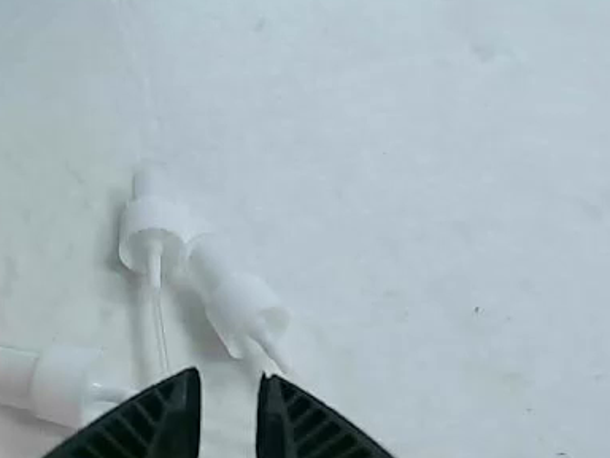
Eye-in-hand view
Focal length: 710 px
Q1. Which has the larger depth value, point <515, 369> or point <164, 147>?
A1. Point <164, 147>.

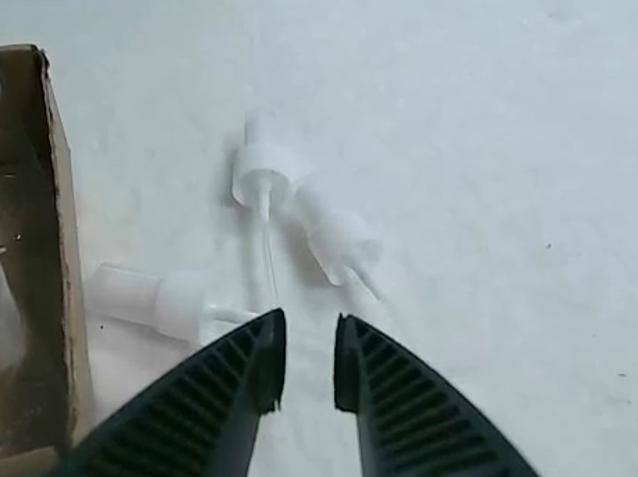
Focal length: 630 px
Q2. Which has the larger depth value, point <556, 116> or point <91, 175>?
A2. Point <556, 116>.

